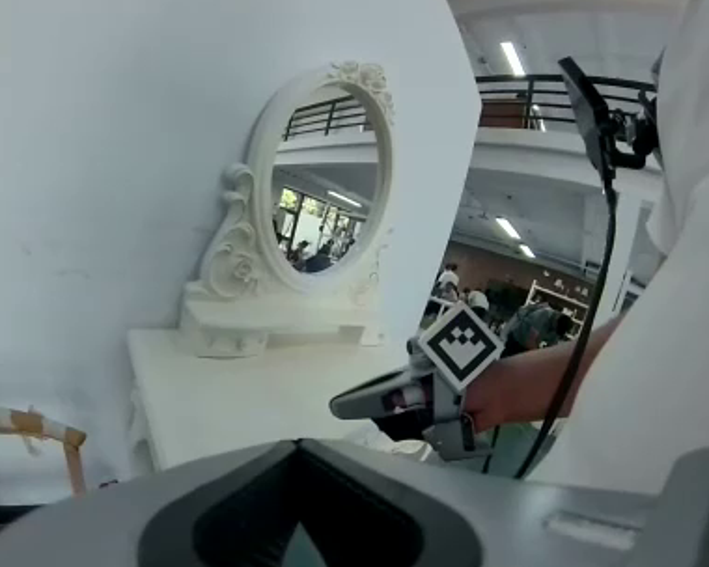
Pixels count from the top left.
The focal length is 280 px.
**How far back from the lens is the table located at <226, 396> (centimeters)?**
45.5 centimeters

**What distance separates the spot at <137, 377> from the camera (centimeters)?**
39.7 centimeters

**How far is the spot at <342, 64> from where the picture was taken (centimeters)?**
68.5 centimeters

